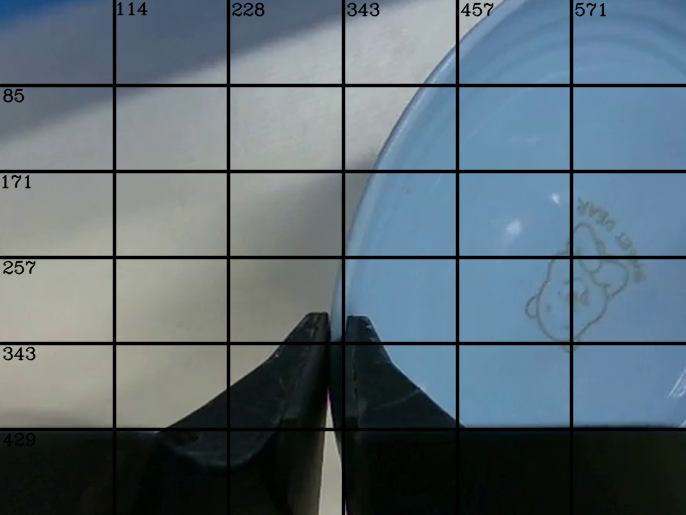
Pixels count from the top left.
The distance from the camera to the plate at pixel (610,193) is 18.6 centimetres.
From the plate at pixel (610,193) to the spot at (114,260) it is 23.8 centimetres.
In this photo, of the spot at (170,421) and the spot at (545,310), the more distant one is the spot at (170,421).
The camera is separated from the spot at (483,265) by 17.6 centimetres.
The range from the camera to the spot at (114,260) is 30.9 centimetres.
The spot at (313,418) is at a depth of 10.0 centimetres.
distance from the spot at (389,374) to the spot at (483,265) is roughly 8.5 centimetres
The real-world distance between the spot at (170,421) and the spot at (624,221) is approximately 24.6 centimetres.
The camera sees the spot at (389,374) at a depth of 10.0 centimetres.
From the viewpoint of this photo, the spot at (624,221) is 19.1 centimetres away.
